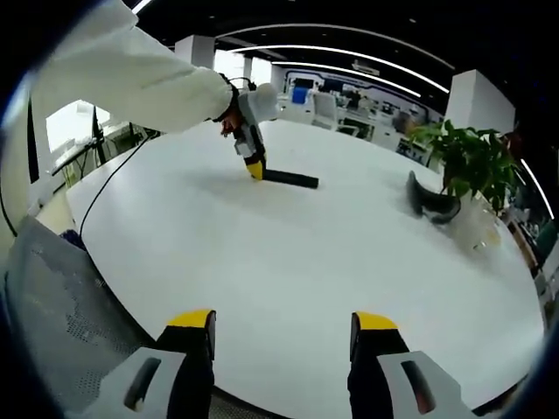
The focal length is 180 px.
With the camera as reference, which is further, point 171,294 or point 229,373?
point 171,294

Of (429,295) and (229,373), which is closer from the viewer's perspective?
(229,373)

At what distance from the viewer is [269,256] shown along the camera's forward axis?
0.245 meters

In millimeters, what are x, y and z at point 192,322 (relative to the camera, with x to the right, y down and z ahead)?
(-49, 62, 81)

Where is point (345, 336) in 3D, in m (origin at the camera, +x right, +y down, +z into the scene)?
(0.074, 0.139, 0.159)

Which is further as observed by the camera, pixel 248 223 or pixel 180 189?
pixel 180 189

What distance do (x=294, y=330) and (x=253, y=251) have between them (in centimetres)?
12.1

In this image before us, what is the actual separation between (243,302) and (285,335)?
6.0 cm

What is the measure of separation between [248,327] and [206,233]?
0.158 m

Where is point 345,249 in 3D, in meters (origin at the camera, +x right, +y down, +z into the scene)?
(0.101, 0.061, 0.267)

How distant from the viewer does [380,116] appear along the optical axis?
8.783ft

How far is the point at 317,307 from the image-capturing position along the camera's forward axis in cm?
18.8

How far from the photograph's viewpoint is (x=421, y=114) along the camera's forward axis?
3.429 meters

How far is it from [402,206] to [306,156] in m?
0.329

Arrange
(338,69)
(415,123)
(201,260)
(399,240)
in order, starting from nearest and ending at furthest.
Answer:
1. (201,260)
2. (399,240)
3. (415,123)
4. (338,69)

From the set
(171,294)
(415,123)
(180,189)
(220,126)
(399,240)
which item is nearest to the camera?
(171,294)

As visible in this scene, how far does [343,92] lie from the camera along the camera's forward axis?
4312 millimetres

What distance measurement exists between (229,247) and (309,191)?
22.0 cm

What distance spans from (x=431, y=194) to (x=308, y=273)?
43.9 centimetres

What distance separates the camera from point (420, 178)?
24.79 inches

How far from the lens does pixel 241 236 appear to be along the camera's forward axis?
270 mm

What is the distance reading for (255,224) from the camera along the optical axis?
0.295m

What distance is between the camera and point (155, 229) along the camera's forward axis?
0.848 feet
